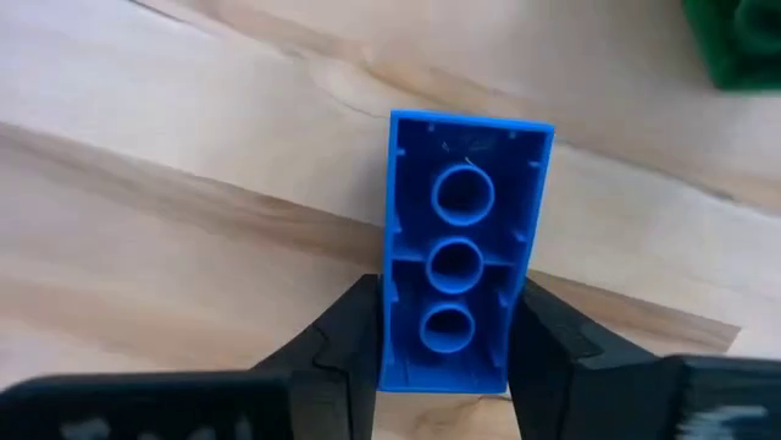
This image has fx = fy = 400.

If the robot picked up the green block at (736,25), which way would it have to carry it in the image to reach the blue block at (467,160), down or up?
down
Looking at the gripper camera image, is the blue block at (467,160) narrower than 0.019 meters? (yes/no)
no
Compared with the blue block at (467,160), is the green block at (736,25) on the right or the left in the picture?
right
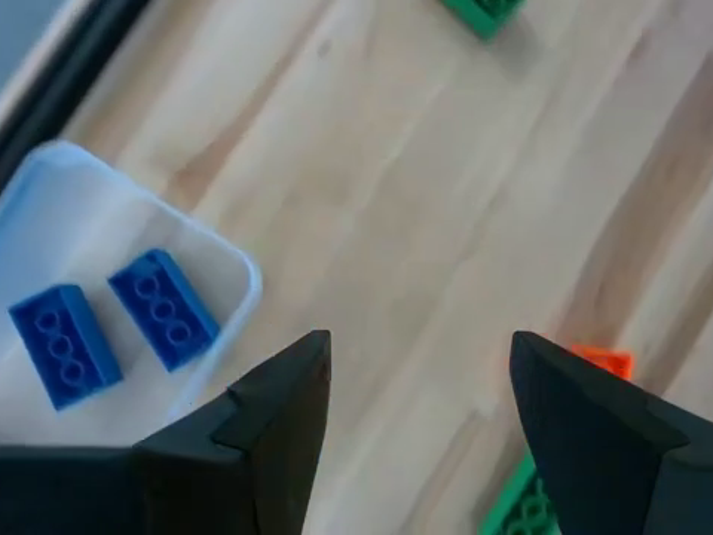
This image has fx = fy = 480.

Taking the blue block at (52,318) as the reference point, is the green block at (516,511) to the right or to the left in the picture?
right
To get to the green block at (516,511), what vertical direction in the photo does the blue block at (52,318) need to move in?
down
